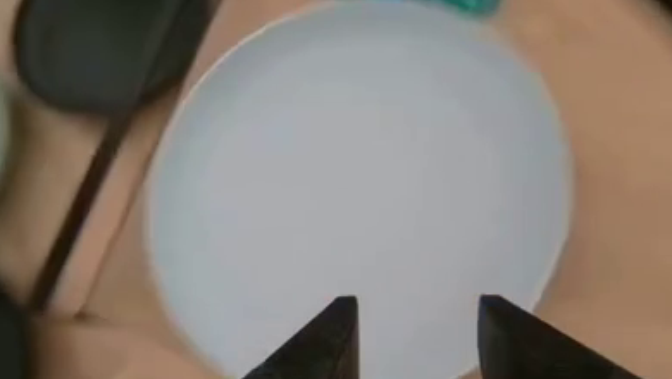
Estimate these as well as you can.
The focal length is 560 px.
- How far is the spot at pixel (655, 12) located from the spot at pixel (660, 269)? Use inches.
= 10.9
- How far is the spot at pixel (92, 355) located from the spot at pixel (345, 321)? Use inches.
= 15.8
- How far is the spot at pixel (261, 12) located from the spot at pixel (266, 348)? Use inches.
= 6.9
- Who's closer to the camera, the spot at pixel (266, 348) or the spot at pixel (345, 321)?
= spot at pixel (345, 321)
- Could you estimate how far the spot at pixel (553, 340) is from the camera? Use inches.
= 3.2
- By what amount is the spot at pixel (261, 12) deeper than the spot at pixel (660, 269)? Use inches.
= 3.8
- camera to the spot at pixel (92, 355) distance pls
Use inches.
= 17.0
